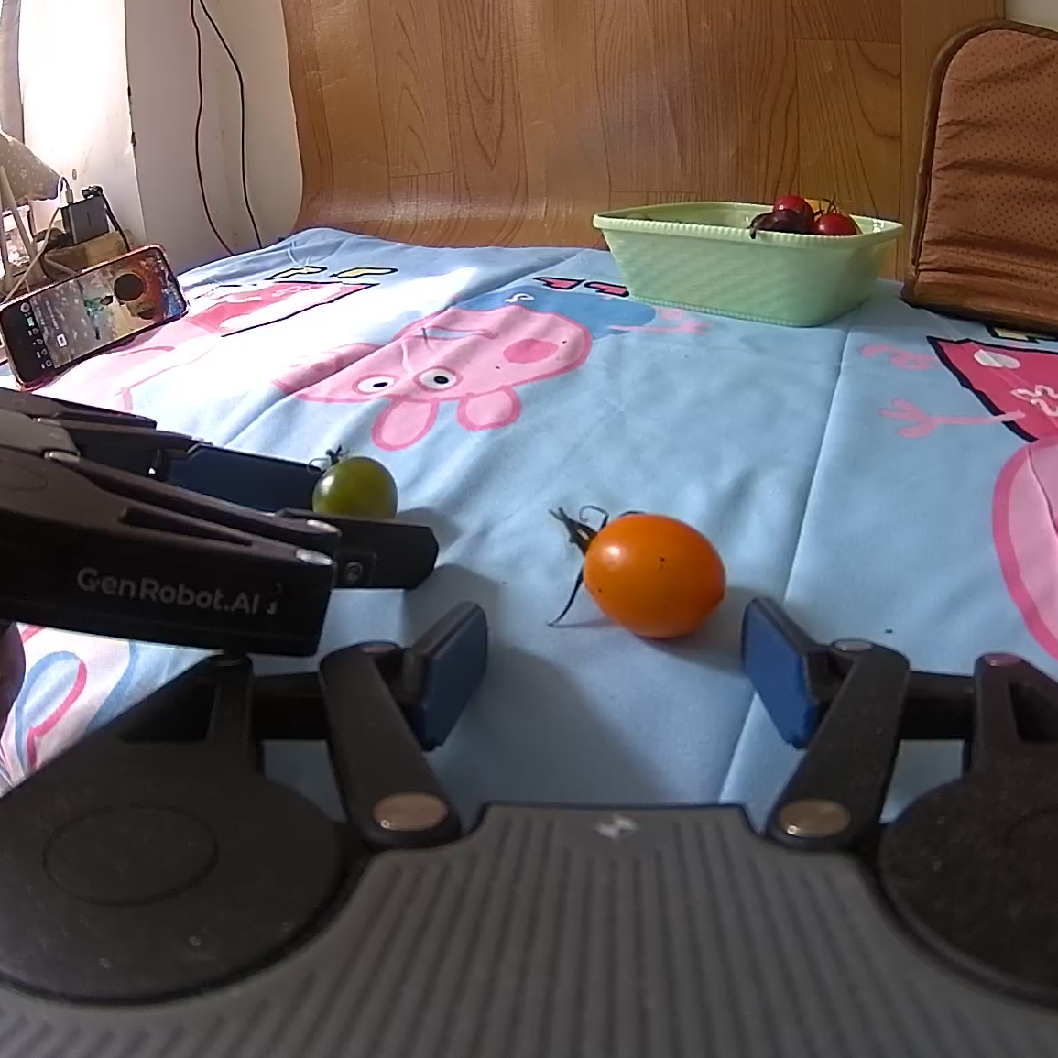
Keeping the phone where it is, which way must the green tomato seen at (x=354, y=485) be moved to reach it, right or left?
left
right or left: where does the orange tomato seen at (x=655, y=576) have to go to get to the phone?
left
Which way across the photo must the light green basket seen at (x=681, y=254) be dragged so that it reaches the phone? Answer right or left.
left
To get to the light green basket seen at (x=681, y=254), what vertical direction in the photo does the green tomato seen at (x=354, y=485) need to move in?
up
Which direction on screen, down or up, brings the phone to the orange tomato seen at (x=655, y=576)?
down
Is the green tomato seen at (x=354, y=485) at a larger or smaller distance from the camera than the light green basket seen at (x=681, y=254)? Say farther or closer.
closer
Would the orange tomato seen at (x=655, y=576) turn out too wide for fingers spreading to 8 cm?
No
